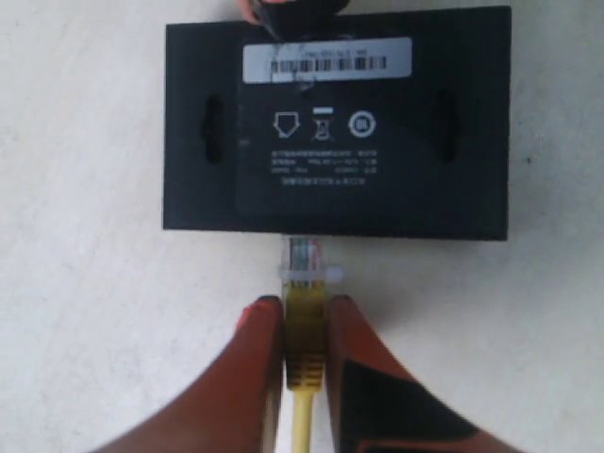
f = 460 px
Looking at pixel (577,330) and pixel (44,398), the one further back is pixel (44,398).
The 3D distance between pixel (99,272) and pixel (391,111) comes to 10.0 centimeters.
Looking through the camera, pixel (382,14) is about 10.6 centimeters away.
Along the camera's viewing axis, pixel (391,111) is 10.5 centimeters out.
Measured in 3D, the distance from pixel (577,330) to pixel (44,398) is 15.6 centimeters.
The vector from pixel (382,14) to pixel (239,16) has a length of 5.0 centimeters.
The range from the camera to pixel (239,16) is 13.8 centimeters.
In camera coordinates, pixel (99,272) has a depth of 14.4 centimeters.
